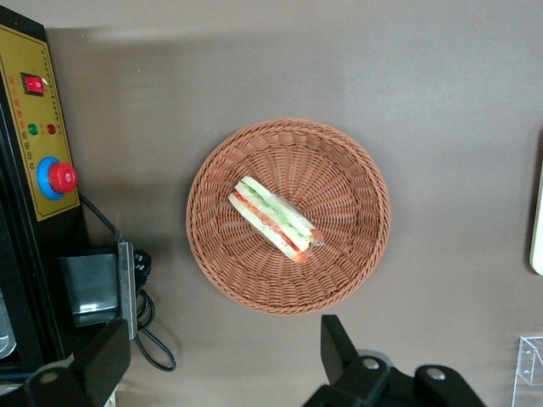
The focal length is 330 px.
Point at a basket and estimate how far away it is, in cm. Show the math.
Pixel: (339, 272)
Edges: (189, 241), (387, 192)
Size in pixels = √((387 − 189)² + (241 − 192)²) = 204 px
Physical size ≈ 29.2 cm
Distance = focal length × physical size / size in pixels = 330 × 29.2 / 204 = 47.2 cm
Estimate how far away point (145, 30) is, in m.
0.469
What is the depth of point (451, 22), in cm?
46.9
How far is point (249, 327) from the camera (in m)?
0.572
